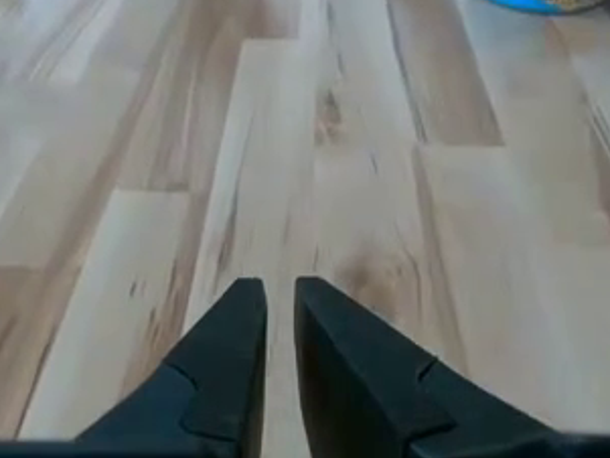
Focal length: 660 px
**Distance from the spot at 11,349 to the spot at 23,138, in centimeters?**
~12.9 centimetres

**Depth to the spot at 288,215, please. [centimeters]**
~27.6 centimetres

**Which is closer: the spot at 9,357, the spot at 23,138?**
the spot at 9,357

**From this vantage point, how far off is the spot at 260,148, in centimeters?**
~30.9 centimetres

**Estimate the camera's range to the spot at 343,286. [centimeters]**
~24.8 centimetres

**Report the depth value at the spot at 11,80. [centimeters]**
~34.8 centimetres

